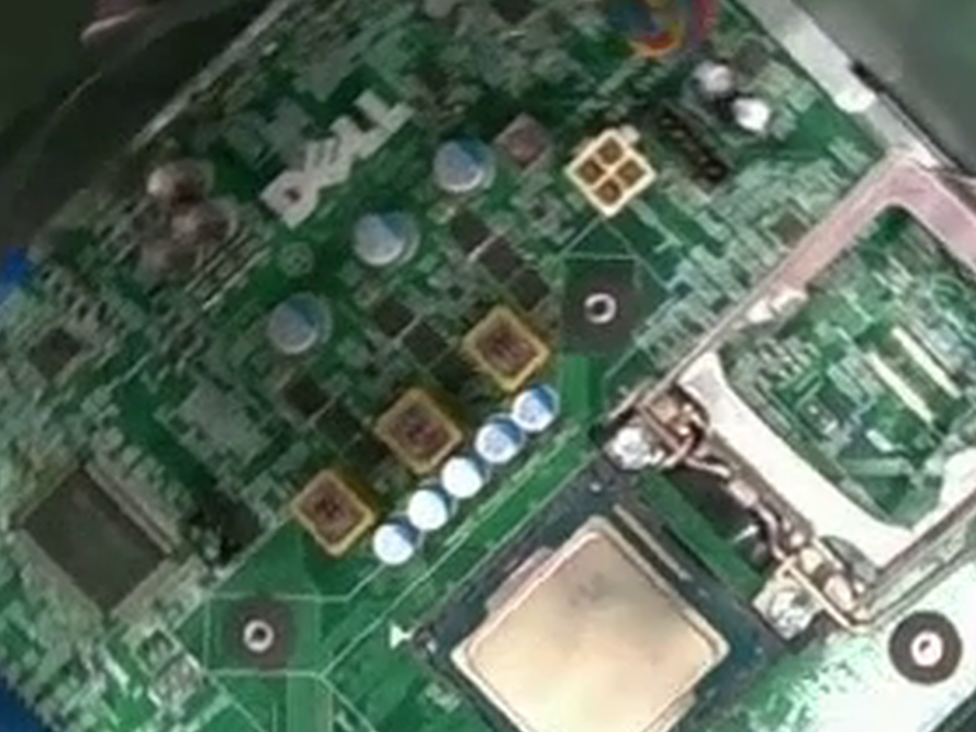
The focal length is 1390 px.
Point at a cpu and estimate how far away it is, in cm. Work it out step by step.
Position in the image: (596, 649)
Edges: (524, 572), (675, 723)
Size in pixels = √((675 − 524)² + (723 − 572)²) = 214 px
Actual size ≈ 3.4 cm
Distance = focal length × actual size / size in pixels = 1390 × 3.4 / 214 = 22.1 cm
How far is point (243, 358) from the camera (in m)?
0.220
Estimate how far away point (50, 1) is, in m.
0.127
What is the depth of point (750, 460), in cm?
21.6
